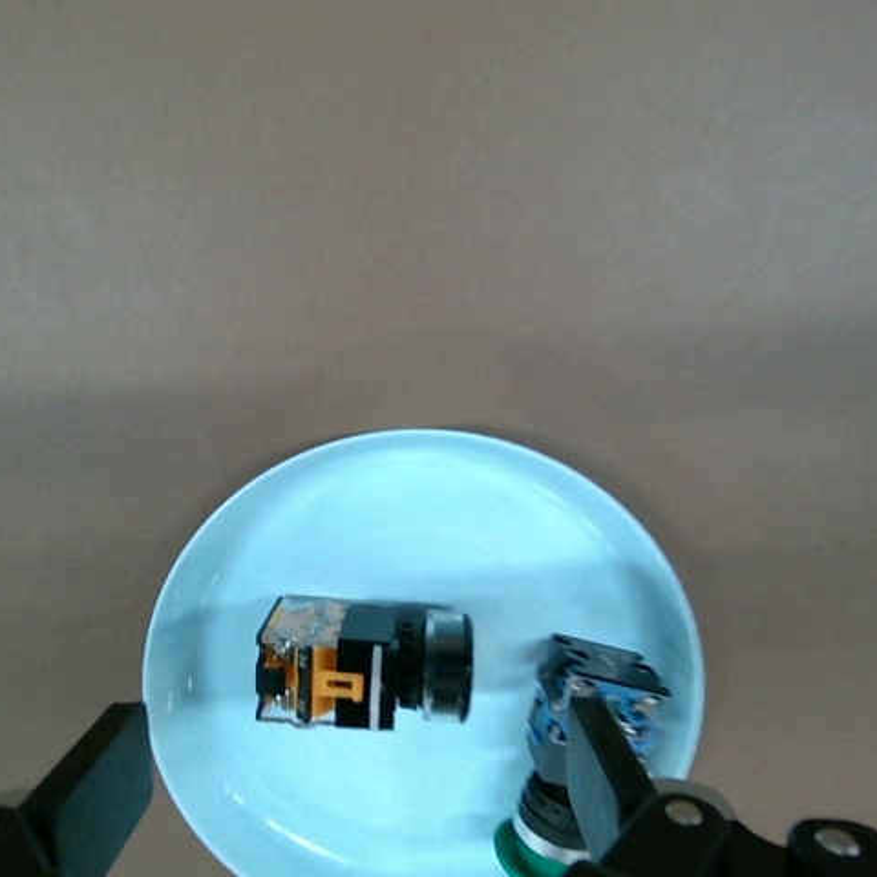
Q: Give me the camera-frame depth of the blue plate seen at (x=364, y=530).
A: 23.8 cm.
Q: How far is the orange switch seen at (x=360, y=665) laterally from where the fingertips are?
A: Left 0.4 cm.
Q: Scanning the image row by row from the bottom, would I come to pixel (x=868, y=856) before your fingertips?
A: Yep.
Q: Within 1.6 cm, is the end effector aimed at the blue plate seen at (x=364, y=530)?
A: Nope.
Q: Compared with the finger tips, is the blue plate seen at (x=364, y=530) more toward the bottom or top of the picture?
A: Top.
